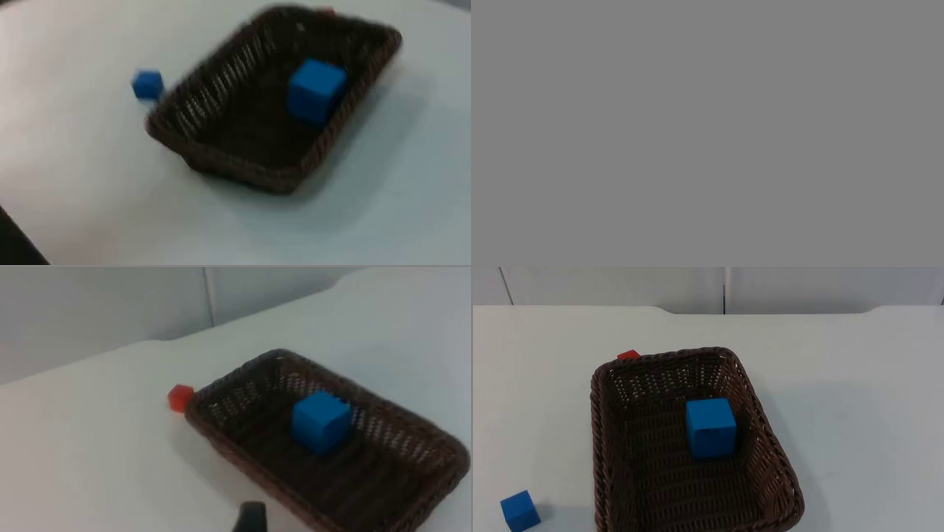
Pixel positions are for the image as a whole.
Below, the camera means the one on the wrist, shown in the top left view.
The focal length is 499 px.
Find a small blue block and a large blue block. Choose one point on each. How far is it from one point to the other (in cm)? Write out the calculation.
Small blue block: at (147, 84), depth ≈ 62.8 cm
Large blue block: at (316, 91), depth ≈ 53.5 cm
Difference in the image plane ≈ 20.3 cm
Depth difference = 62.8 - 53.5 = 9.3 cm
Straight-line distance = √(difference in the image plane² + depth difference²) = √(20.3² + 9.3²) = 22.3 cm
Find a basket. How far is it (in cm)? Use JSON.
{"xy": [272, 99], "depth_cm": 61.4}
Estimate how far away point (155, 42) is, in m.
0.740
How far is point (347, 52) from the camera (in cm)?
64.1
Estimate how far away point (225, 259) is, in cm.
46.5
